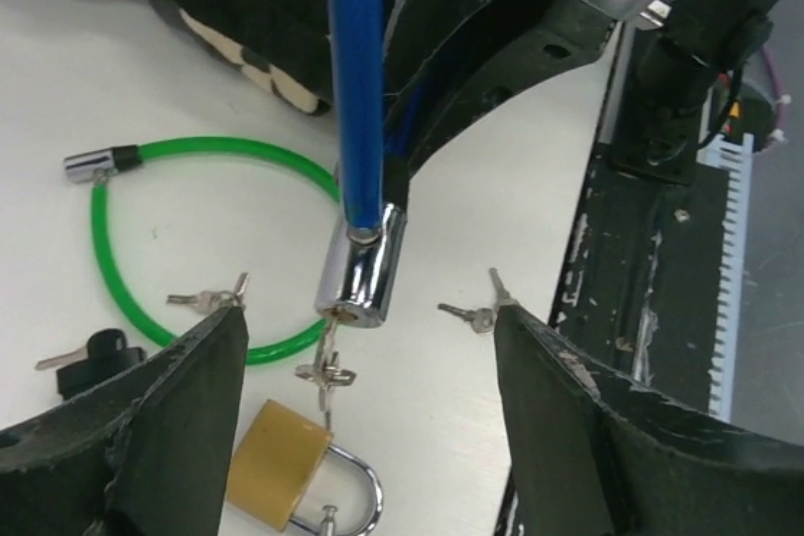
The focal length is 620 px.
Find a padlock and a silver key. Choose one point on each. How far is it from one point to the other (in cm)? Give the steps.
Padlock: pixel (286, 445), depth: about 39.7 cm
Silver key: pixel (477, 314), depth: about 45.8 cm
Difference across the image: about 15.2 cm
Depth difference = 45.8 - 39.7 = 6.1 cm
Straight-line distance = sqrt(difference across the image^2 + depth difference^2) = sqrt(15.2^2 + 6.1^2) = 16.4 cm
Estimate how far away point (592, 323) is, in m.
0.457
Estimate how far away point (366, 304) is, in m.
0.198
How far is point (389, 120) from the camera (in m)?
0.222
